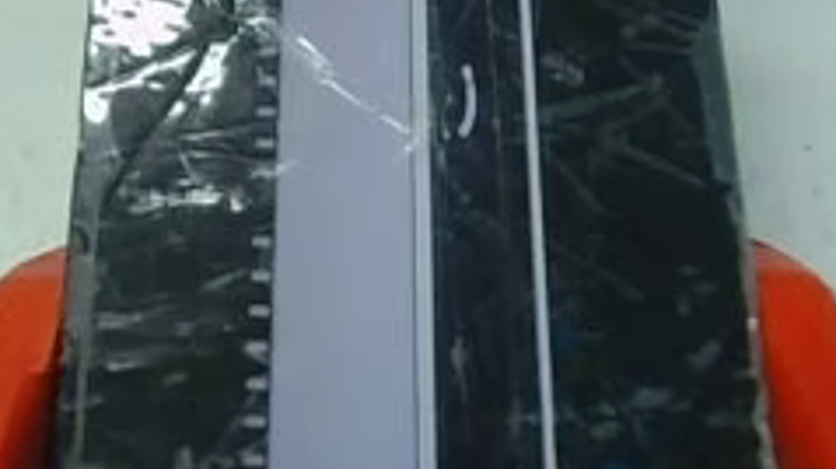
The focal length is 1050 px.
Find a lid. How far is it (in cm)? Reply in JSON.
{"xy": [404, 75], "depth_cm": 10.4}
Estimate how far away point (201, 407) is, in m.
0.09
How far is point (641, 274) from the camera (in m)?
0.10
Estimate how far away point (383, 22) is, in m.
0.11
